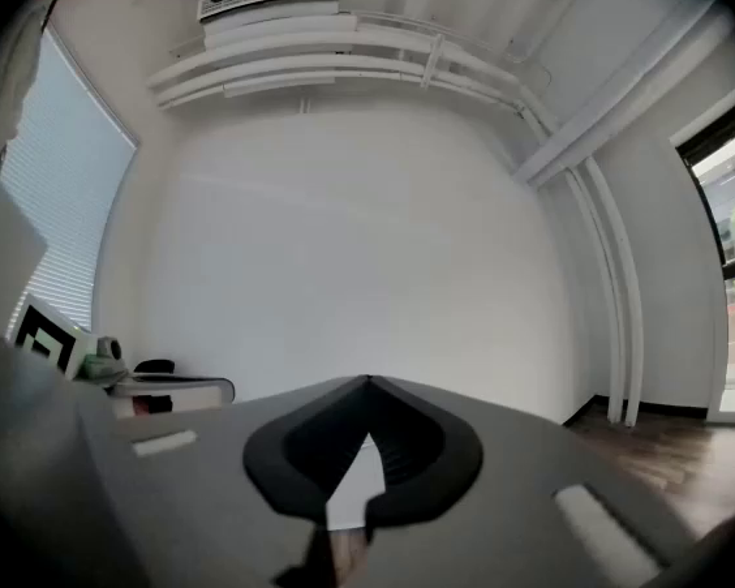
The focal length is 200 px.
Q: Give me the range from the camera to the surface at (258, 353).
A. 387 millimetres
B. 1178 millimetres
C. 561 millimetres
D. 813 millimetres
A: D
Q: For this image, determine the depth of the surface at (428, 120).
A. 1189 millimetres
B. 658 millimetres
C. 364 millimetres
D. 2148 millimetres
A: A
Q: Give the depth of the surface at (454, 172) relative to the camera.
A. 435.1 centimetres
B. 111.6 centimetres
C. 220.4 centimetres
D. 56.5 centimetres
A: B
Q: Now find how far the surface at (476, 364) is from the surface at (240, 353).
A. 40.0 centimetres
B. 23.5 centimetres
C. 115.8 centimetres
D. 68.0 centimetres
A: C
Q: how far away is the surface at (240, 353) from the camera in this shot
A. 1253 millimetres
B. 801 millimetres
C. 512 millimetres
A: B
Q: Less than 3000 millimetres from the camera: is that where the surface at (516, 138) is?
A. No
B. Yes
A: B
